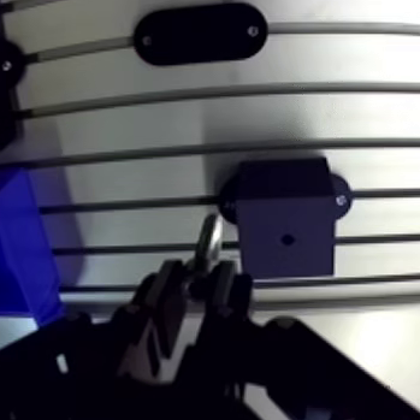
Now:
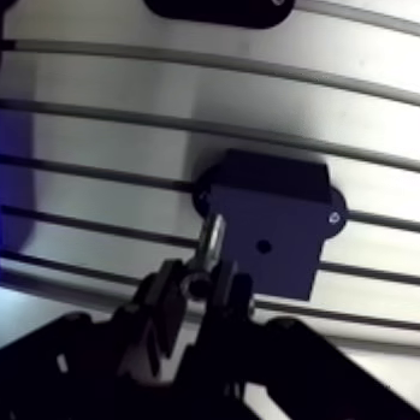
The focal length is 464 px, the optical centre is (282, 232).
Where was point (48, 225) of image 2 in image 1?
[98, 257]
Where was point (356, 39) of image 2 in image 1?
[329, 48]
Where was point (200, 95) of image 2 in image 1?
[206, 123]
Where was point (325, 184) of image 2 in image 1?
[326, 174]
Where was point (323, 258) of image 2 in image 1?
[338, 235]
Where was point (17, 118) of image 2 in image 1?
[50, 174]
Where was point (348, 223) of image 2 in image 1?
[354, 201]
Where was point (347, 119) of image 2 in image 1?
[335, 116]
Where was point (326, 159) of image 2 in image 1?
[324, 152]
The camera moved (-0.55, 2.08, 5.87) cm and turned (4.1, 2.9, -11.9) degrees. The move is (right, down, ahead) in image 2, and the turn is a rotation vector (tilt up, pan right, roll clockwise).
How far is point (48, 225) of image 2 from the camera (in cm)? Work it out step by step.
Same point in image 1: (98, 257)
Lens distortion: too large to triangulate
Estimated depth ≈ 37.2 cm
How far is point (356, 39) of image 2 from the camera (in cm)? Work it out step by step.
Same point in image 1: (329, 48)
Lens distortion: too large to triangulate
Estimated depth ≈ 29.3 cm
